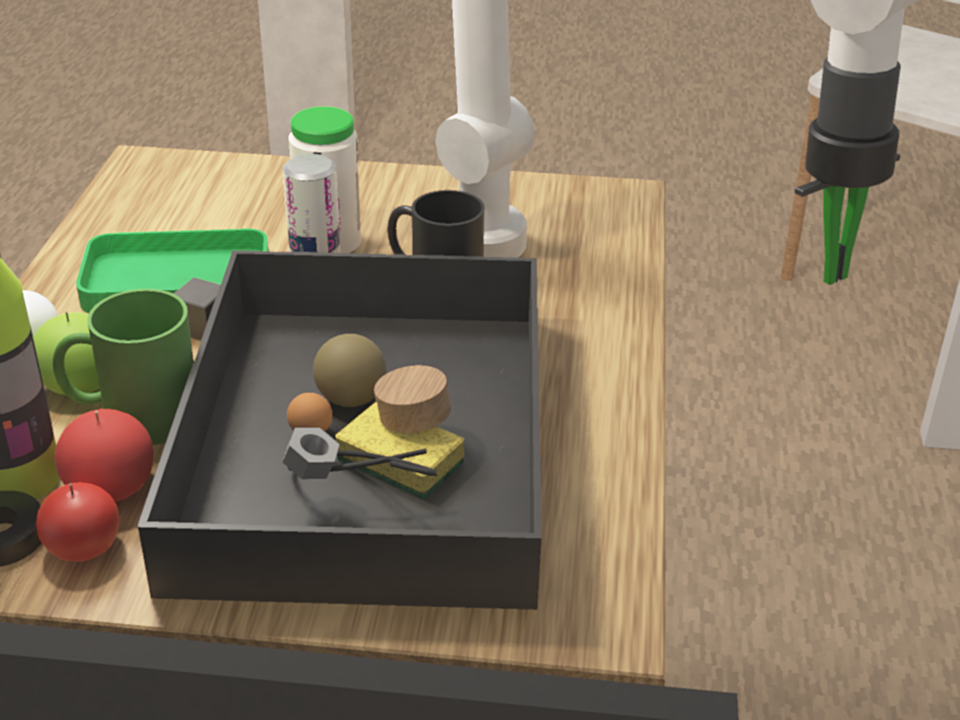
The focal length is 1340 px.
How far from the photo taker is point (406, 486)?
3.739 ft

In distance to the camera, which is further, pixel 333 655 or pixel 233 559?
pixel 233 559

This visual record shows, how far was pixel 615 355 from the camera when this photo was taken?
1317mm

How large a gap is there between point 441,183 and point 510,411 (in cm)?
45.3

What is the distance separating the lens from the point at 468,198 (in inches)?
53.80

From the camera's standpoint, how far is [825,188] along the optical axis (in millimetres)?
1144

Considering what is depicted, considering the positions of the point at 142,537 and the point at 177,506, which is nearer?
the point at 142,537

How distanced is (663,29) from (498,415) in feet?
10.226

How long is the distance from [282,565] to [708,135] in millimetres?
2713

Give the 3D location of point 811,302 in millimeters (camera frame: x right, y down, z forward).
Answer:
(707, -123, 2867)

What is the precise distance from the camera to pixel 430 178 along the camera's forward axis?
5.287ft

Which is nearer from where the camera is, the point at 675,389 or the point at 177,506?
the point at 177,506

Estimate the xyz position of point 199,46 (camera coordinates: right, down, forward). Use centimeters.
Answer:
(-82.4, -92.1, 395.0)

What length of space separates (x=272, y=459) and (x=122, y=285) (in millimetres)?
339

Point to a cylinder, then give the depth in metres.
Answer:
(412,399), 1.142 metres

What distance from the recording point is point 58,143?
3425 mm

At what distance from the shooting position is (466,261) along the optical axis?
1.318m

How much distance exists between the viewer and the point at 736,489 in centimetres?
236.8
